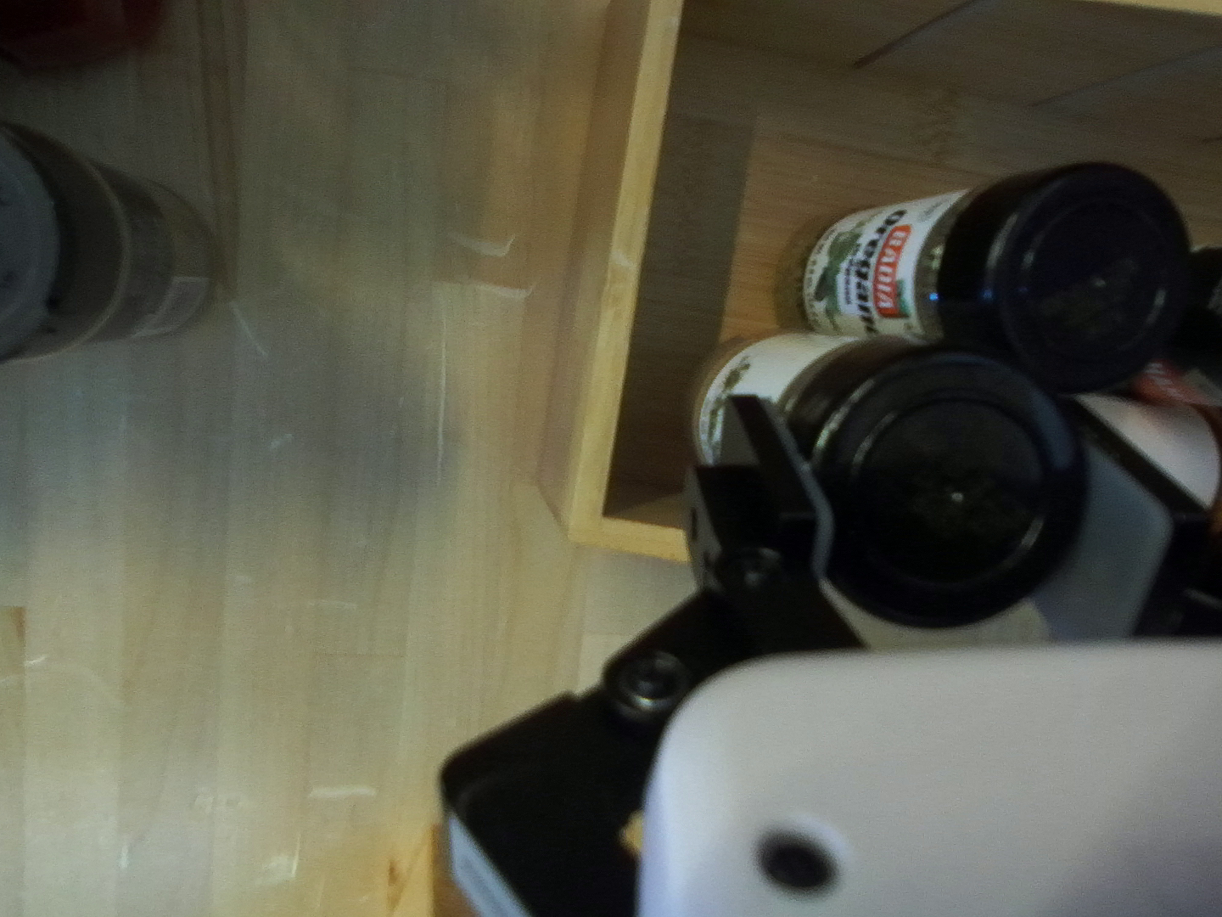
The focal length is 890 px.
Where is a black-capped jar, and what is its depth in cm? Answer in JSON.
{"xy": [936, 437], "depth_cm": 13.4}
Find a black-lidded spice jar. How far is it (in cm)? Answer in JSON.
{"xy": [1027, 268], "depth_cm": 17.0}
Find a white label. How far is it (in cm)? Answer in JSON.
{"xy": [874, 259], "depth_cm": 21.6}
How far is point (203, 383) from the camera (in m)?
0.262
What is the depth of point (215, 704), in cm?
27.8
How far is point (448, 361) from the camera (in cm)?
27.1
